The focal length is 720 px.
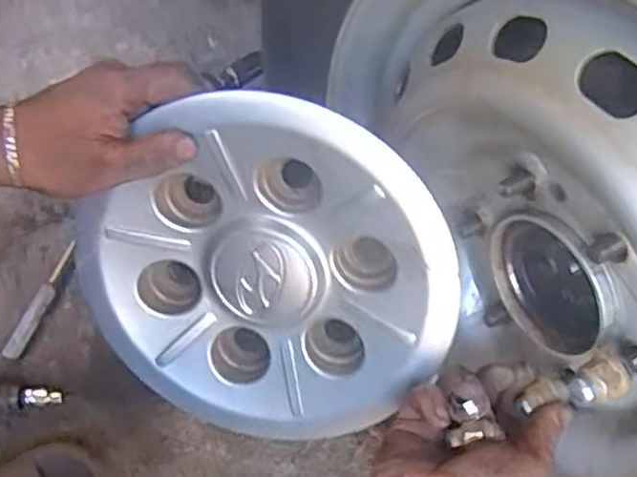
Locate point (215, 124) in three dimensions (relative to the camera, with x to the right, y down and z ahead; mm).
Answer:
(-61, -68, 426)

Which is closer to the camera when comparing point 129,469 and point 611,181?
point 611,181

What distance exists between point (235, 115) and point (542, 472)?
0.269 m

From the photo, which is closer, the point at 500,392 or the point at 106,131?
the point at 106,131

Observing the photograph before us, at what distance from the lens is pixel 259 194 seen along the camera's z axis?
1.497ft

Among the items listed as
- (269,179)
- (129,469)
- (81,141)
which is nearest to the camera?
(81,141)

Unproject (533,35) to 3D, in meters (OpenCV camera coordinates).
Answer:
(0.109, -0.103, 0.366)

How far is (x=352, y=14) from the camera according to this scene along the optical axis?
47.7 cm

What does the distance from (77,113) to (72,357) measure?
0.500 meters

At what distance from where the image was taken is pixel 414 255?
44.0 centimetres

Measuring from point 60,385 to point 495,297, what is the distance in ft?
1.760

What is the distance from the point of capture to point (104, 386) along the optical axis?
2.692ft

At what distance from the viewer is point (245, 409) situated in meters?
0.523

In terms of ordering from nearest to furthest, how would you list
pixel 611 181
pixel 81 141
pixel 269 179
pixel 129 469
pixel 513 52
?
pixel 611 181
pixel 513 52
pixel 81 141
pixel 269 179
pixel 129 469

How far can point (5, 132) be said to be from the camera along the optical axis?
1.358ft

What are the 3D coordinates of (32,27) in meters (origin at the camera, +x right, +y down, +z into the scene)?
(-0.475, -0.352, 1.190)

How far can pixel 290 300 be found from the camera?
48.3cm

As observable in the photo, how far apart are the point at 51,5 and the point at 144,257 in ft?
2.875

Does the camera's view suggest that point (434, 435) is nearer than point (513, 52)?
No

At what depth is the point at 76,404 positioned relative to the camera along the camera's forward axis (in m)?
0.804

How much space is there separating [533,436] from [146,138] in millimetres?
287

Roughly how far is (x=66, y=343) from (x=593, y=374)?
0.640m

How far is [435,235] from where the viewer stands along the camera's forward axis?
431 millimetres
